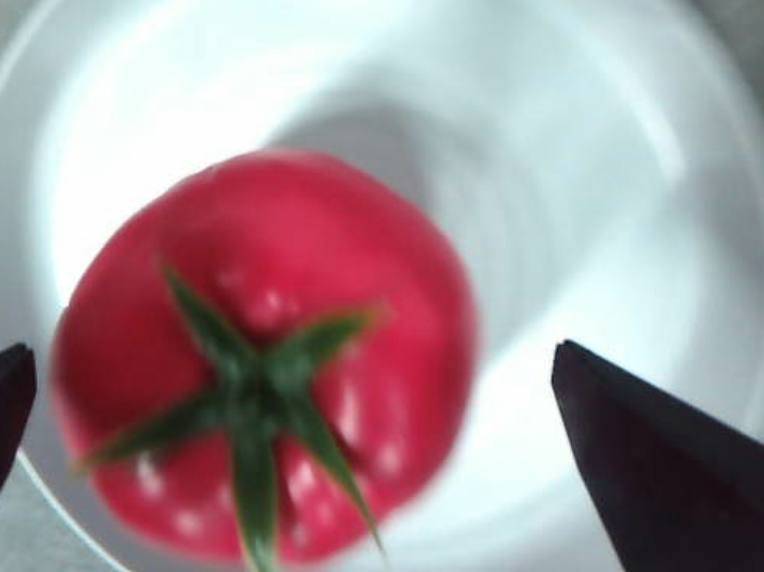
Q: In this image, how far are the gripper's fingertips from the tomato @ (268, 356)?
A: 13 millimeters
